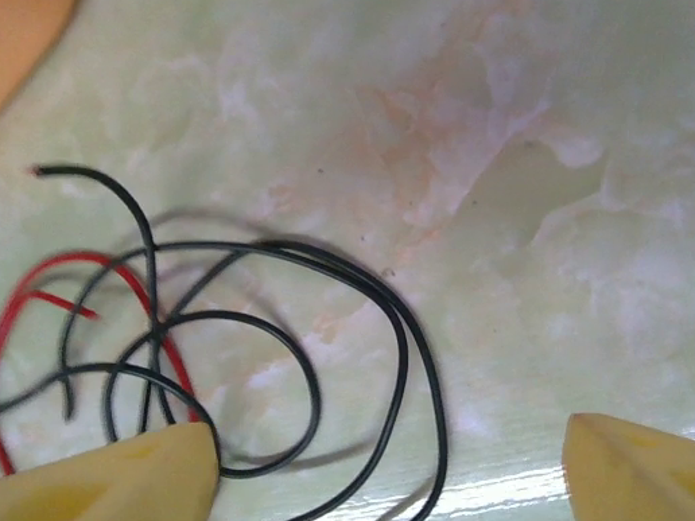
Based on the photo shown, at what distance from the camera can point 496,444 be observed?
6.78 inches

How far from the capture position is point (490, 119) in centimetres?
16.3

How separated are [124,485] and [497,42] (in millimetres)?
153

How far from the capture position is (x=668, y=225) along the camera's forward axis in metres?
0.150

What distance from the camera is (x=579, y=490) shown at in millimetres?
87

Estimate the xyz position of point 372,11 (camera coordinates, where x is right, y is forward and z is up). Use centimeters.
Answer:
(0.8, 17.1, 8.3)

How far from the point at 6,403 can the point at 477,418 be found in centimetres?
19.9

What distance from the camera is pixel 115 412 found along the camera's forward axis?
21.9 cm

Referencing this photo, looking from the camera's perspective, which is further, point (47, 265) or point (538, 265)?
point (47, 265)

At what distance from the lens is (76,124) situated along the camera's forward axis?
0.695 feet

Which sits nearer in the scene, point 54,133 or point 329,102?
point 329,102

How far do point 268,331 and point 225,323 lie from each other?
2.1 centimetres

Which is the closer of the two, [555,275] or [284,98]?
[555,275]

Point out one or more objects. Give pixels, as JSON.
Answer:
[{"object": "red strand", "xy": [6, 319]}]

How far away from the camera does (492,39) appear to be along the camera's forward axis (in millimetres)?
160

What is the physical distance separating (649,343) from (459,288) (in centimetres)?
6.0

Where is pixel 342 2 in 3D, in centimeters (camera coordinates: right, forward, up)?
(-0.2, 17.4, 8.8)

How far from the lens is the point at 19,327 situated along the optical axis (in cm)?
23.0
